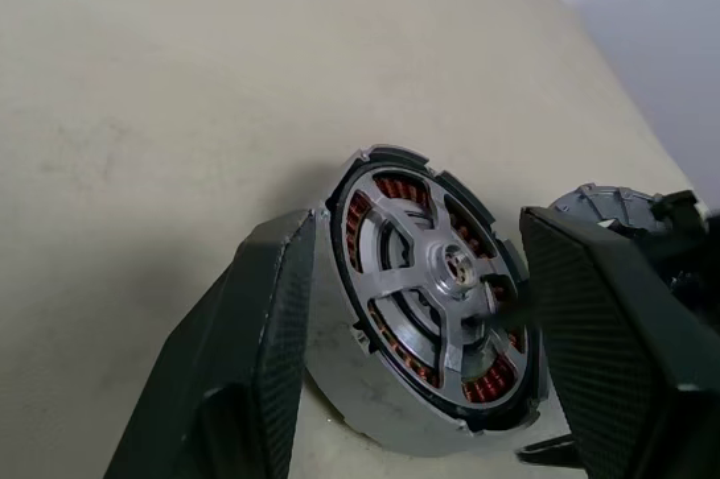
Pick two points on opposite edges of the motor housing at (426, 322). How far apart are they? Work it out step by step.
Real size ≈ 8.9 cm
Edges: (426, 159), (426, 455)
Apparent size = 455 - 159 = 296 px
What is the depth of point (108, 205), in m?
0.12
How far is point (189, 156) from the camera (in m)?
0.15
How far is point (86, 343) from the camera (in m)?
0.10
